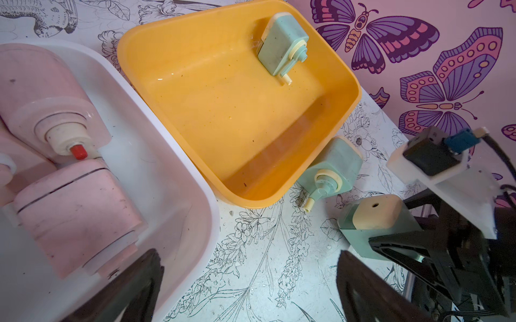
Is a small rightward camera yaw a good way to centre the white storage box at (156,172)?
no
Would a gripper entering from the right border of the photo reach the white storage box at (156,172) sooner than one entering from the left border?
no
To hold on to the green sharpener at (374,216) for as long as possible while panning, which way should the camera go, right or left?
right
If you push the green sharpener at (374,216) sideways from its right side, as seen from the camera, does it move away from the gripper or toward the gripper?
toward the gripper
